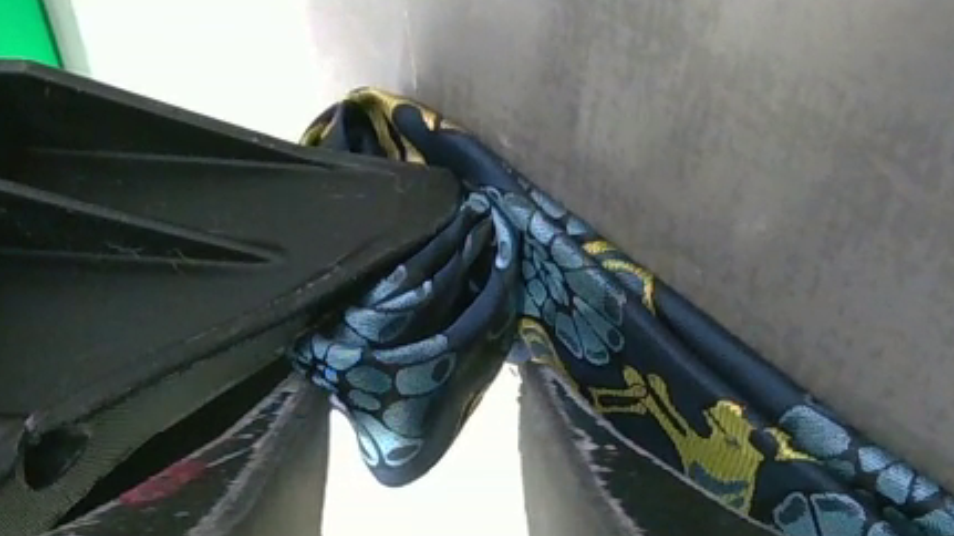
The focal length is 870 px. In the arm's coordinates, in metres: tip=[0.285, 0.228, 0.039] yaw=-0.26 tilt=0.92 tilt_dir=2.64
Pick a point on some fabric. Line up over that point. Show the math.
Fabric: pixel (519, 282)
Spot straight below the gripper: (425, 379)
Offset right in the image ≈ 0.004 m
Offset up in the image ≈ 0.016 m
Image right, in the arm's axes = (cos(yaw), sin(yaw)) = (cos(-0.26), sin(-0.26)) = (0.966, -0.257)
Image up, in the arm's axes = (-sin(yaw), cos(yaw)) = (0.257, 0.966)
Move = offset right × image right + offset up × image up = 0.004 × (0.966, -0.257) + 0.016 × (0.257, 0.966) = (0.008, 0.014) m
New position = tip + move = (0.285, 0.228) + (0.008, 0.014) = (0.293, 0.242) m
Distance to move = √(0.008² + 0.014²) = 0.016 m
Lined up to begin with (within 0.02 m)? 0.016 < 0.02, so yes
